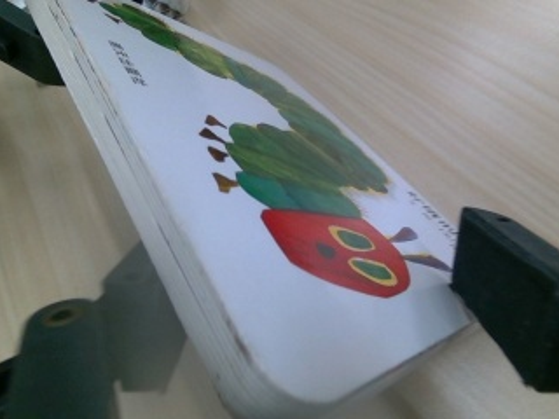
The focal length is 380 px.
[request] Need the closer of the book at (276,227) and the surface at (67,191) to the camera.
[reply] book at (276,227)
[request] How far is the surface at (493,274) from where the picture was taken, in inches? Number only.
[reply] 3.2
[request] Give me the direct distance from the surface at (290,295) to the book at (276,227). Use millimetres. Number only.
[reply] 18
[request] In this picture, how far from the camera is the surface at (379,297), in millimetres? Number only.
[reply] 84
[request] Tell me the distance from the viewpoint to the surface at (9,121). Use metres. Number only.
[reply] 0.260
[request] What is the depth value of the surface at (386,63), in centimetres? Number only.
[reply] 23.4
